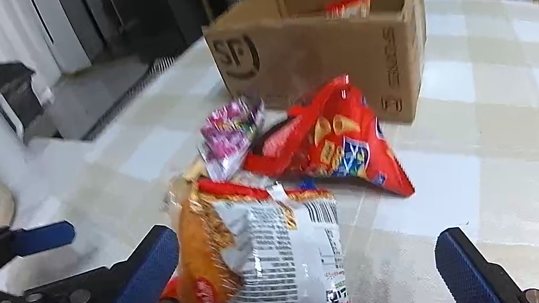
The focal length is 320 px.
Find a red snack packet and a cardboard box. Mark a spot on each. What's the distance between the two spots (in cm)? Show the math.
Red snack packet: pixel (332, 136), depth ~ 20.5 cm
Cardboard box: pixel (275, 47), depth ~ 27.3 cm
Gap across the image ~ 9.2 cm
Depth gap = 27.3 - 20.5 = 6.8 cm
Distance = sqrt(gap across the image**2 + depth gap**2) = sqrt(9.2**2 + 6.8**2) = 11.4 cm
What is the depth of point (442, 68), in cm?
32.1
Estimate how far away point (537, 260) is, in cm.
14.8
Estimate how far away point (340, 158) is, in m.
0.20
